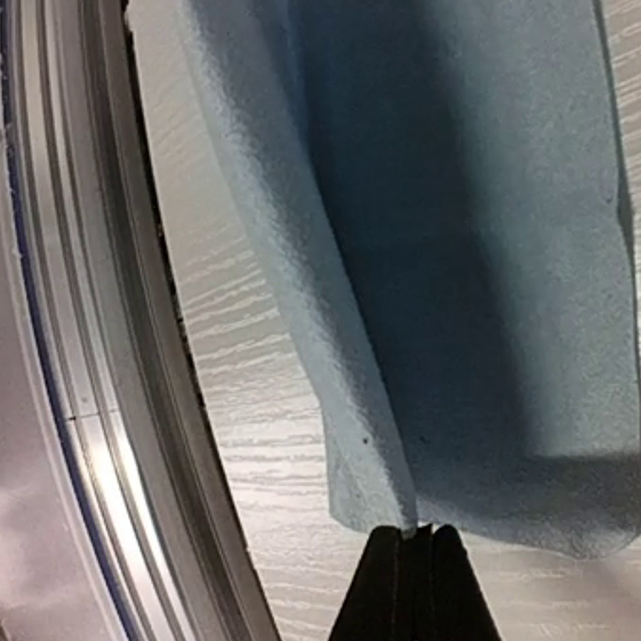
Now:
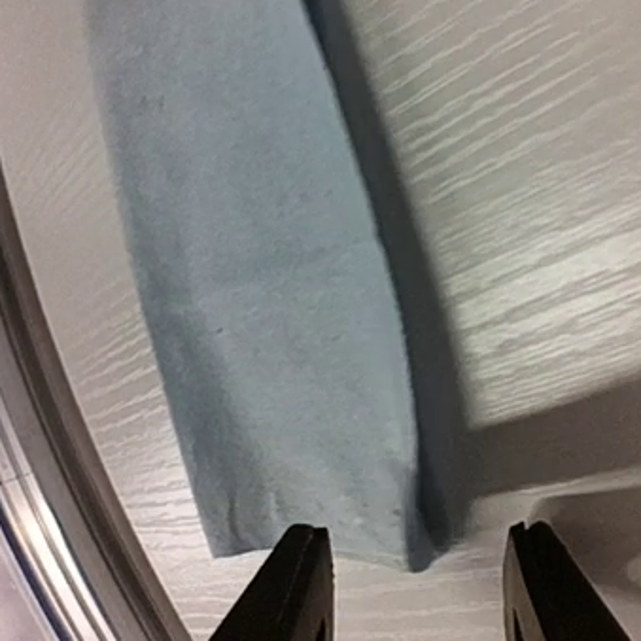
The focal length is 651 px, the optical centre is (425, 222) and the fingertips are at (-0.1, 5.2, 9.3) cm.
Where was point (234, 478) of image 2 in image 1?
[381, 438]
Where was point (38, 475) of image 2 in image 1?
[125, 414]
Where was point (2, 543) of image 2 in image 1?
[64, 481]
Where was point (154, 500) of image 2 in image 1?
[263, 454]
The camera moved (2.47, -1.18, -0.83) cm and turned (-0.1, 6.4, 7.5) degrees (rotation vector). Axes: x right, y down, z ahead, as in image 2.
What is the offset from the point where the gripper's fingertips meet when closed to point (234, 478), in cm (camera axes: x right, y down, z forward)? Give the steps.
Same point in image 1: (381, 438)
Lens distortion: too large to triangulate
Depth ~ 13.2 cm
Right of the camera ~ -4.2 cm
Down from the camera ~ 5.7 cm
From the fingertips = (right, down, depth) - fingertips = (-4.2, 5.7, 13.2) - (-0.1, 5.2, 9.3) = (-4.1, 0.5, 3.9) cm
Is that point where the fingertips would close? no
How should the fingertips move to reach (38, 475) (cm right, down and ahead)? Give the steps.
Same point in image 1: (125, 414)
Lens distortion: too large to triangulate
Depth ~ 17.8 cm
Right of the camera ~ -12.8 cm
Down from the camera ~ 8.4 cm
From the fingertips = (right, down, depth) - fingertips = (-12.8, 8.4, 17.8) - (-0.1, 5.2, 9.3) = (-12.7, 3.2, 8.5) cm
Is that point where the fingertips would close? no
